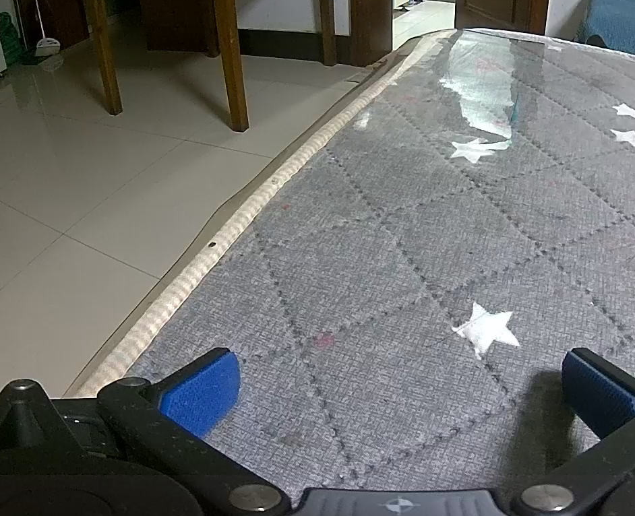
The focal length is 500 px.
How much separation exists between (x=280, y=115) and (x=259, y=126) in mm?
105

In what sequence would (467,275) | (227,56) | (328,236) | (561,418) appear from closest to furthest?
(561,418)
(467,275)
(328,236)
(227,56)

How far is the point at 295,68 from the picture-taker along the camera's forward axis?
220.8 centimetres

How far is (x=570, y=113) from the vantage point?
0.298 metres

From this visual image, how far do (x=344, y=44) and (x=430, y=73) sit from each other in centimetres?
197.8

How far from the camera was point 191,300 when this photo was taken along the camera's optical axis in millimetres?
199

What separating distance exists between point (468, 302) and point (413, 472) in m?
0.073

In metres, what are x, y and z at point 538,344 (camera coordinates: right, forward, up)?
(0.077, 0.163, -0.032)

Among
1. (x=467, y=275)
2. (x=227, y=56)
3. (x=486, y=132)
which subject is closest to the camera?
(x=467, y=275)

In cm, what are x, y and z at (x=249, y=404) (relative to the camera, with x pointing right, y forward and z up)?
(-2.4, 16.0, -4.8)

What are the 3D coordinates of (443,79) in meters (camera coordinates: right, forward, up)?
(0.093, 0.353, 0.136)

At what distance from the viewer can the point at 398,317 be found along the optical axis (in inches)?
7.14

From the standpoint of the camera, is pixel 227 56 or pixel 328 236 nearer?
pixel 328 236

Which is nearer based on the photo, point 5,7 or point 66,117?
point 66,117

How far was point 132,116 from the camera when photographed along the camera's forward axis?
200.9 cm

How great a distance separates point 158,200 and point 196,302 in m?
1.372

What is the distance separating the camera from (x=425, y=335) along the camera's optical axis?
17.4 cm

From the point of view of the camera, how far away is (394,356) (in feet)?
0.552

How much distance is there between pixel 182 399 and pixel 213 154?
5.305ft

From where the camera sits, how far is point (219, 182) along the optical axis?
59.83 inches

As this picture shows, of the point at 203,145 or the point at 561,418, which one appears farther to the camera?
the point at 203,145

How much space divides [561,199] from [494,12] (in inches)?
85.67

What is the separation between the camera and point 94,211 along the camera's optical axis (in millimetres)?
1481
